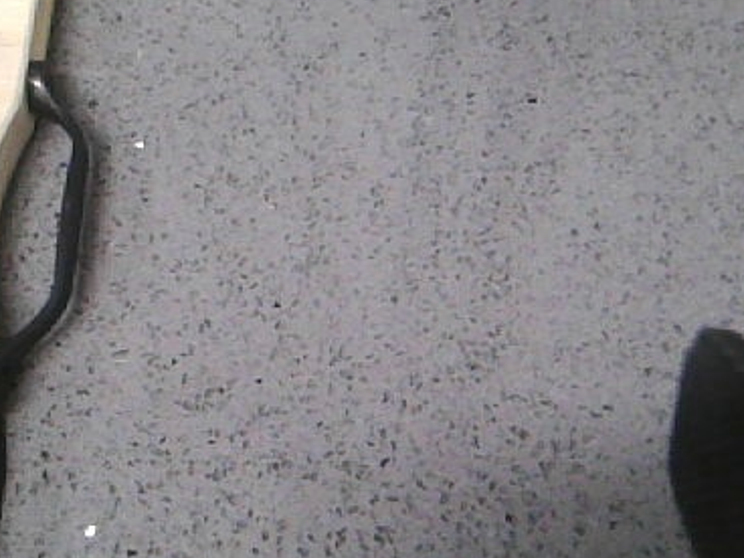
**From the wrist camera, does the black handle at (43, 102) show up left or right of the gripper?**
Looks like left.

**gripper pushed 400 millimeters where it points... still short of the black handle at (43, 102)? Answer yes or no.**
no

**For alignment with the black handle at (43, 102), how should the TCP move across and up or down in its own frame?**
It's 97 millimeters left and 30 millimeters down in the gripper's frame.

